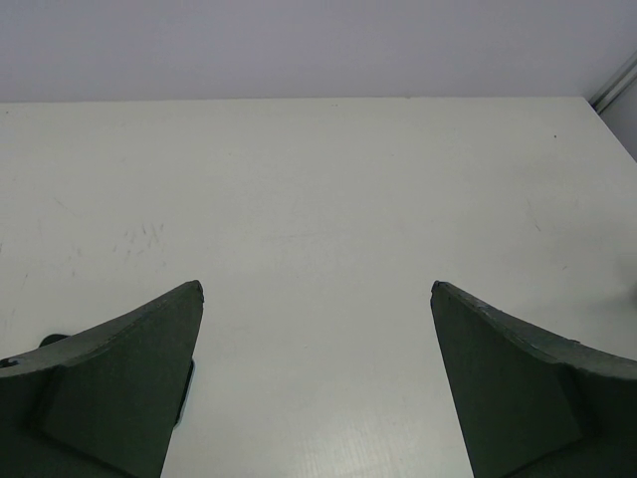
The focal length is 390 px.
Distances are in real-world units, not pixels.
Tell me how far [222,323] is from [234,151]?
249 millimetres

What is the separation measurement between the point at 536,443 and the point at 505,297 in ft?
1.528

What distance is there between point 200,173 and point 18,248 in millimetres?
219

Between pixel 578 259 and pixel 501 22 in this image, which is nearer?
pixel 578 259

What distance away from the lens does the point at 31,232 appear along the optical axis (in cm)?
43.5

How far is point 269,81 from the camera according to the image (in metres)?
0.590

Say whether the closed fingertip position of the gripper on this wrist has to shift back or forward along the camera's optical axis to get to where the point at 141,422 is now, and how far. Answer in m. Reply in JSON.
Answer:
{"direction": "back", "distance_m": 0.050}

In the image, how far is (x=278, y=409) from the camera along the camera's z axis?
1.264 ft

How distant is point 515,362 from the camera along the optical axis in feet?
0.278

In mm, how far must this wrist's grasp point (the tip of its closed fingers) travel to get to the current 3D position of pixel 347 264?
337

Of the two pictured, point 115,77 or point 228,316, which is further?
point 115,77

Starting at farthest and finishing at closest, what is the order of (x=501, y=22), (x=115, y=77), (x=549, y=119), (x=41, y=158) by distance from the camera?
(x=549, y=119)
(x=501, y=22)
(x=115, y=77)
(x=41, y=158)

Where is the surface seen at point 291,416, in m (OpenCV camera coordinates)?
(-0.029, 0.169, 0.384)

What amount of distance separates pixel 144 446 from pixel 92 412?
29mm

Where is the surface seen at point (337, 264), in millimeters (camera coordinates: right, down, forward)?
(21, 23, 482)

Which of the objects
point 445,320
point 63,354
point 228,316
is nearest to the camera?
point 63,354

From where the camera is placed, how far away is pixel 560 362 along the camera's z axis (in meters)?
0.073

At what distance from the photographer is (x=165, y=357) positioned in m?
0.114

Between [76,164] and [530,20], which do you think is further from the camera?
[530,20]

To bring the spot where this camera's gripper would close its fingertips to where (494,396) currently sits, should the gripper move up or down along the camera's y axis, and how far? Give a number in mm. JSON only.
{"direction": "down", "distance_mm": 20}

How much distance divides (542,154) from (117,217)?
0.664m

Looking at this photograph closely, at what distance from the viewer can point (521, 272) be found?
52.5cm

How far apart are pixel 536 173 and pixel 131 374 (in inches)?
27.13

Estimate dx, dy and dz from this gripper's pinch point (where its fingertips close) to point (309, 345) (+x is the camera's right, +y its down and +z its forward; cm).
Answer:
(-1.1, 9.1, 27.5)

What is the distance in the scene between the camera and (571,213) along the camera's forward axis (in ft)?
1.970

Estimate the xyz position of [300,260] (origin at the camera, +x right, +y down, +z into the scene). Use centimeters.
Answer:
(-2.5, 1.8, 47.5)

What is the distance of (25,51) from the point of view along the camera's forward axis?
0.476 meters
